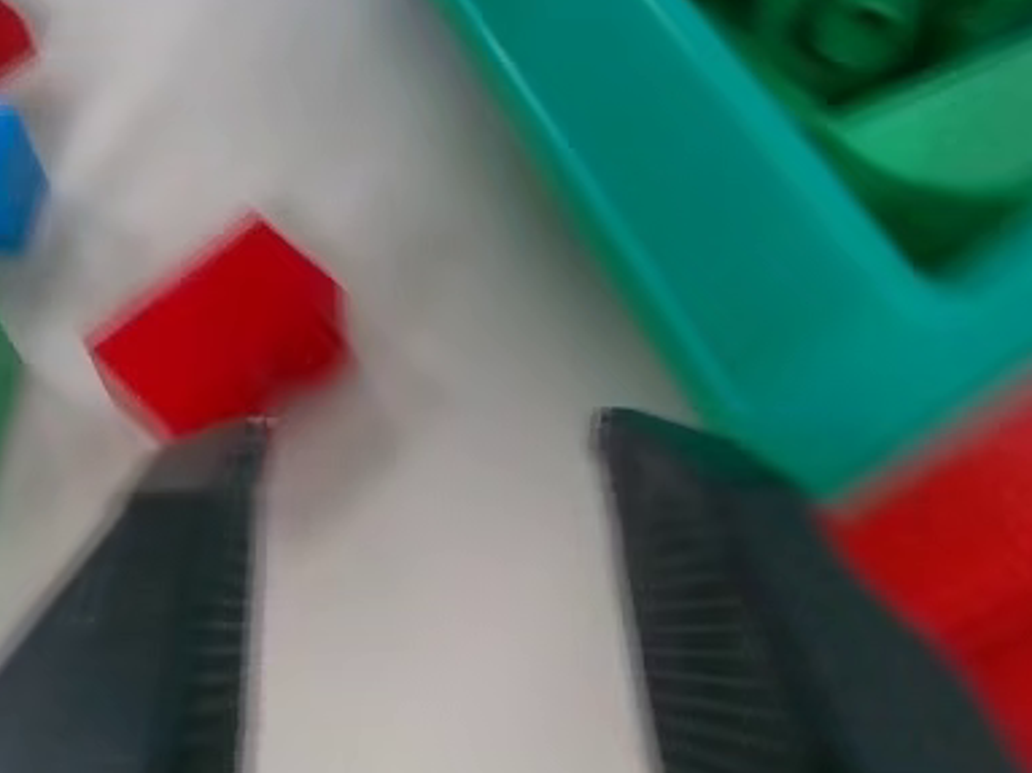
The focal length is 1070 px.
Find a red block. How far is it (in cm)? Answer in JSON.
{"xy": [238, 335], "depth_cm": 15.9}
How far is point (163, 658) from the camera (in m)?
0.065
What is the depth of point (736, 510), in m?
0.075
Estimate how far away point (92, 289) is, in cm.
18.3
